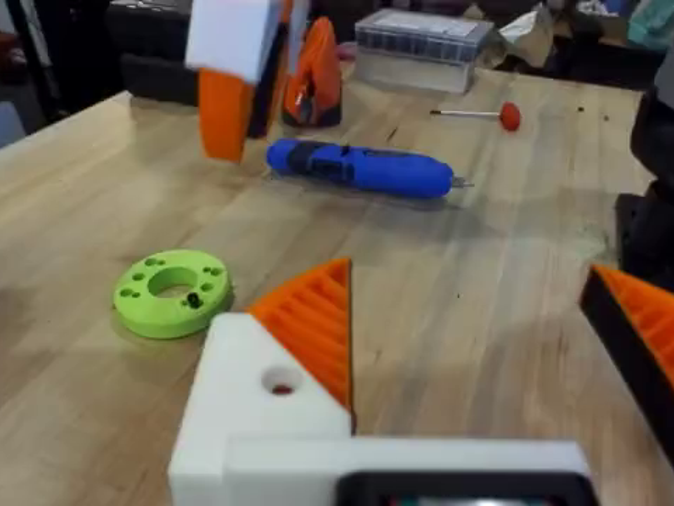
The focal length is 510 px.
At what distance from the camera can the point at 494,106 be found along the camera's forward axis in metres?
0.773

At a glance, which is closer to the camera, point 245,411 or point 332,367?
point 245,411

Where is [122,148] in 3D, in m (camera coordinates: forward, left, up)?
(0.634, 0.262, 0.128)

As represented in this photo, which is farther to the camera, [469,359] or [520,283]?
[520,283]

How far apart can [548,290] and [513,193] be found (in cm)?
16.5

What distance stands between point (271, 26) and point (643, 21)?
173.6cm

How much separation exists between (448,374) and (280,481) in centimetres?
27.9

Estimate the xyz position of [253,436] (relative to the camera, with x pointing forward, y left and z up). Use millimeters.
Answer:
(107, 17, -38)

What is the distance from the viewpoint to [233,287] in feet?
1.411

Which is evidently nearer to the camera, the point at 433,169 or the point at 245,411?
the point at 245,411

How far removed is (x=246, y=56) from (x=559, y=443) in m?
0.223

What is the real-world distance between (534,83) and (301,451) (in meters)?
0.893

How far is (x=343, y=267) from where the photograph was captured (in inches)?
7.10

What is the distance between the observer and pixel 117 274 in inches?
17.42

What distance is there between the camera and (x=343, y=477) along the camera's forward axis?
0.323 ft

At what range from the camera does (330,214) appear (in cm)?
52.6

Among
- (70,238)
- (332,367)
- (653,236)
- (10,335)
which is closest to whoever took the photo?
(332,367)

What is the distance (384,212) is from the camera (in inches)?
20.81

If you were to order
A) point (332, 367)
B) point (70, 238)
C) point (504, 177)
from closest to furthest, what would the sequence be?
point (332, 367) < point (70, 238) < point (504, 177)

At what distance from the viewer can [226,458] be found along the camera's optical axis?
103 millimetres

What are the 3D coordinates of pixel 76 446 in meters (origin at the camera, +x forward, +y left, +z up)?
(0.313, 0.158, -0.117)

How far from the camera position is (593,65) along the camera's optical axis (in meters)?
1.579

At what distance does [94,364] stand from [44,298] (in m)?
0.093
